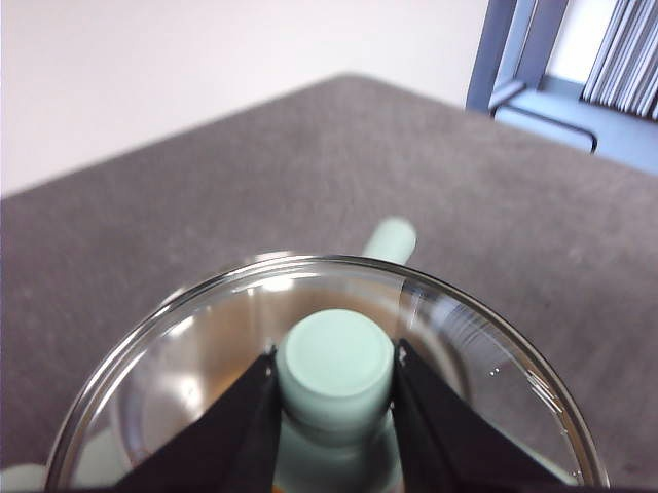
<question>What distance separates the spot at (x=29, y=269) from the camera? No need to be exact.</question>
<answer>Close to 44 centimetres.</answer>
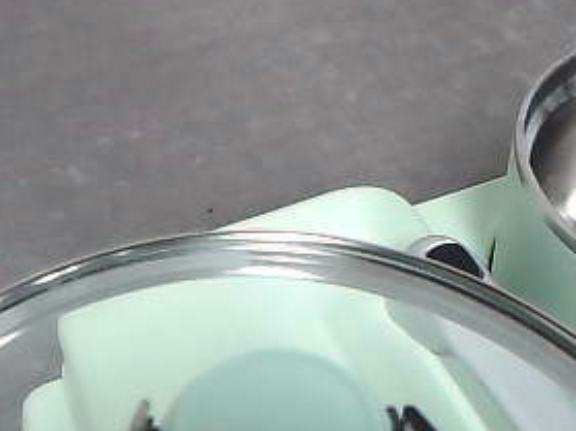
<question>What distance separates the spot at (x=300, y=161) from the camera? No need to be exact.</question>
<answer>Close to 56 centimetres.</answer>
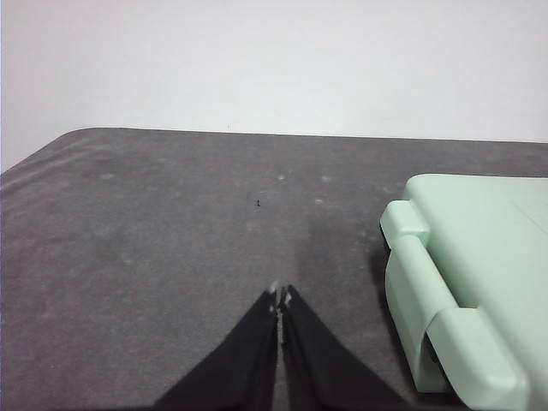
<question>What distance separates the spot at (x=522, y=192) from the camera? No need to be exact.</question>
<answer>Close to 32 centimetres.</answer>
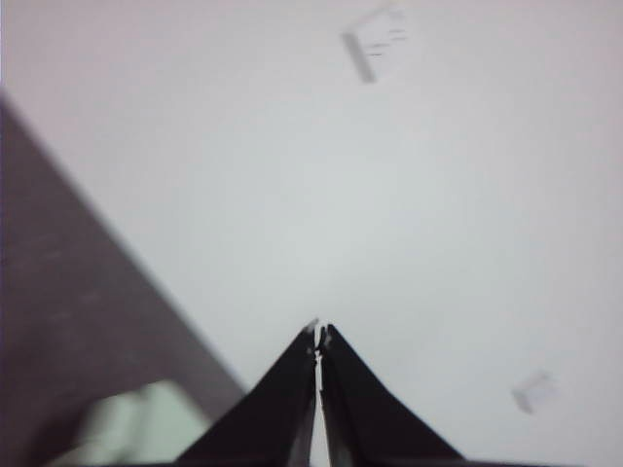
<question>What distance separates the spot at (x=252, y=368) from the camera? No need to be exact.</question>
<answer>Close to 84 centimetres.</answer>
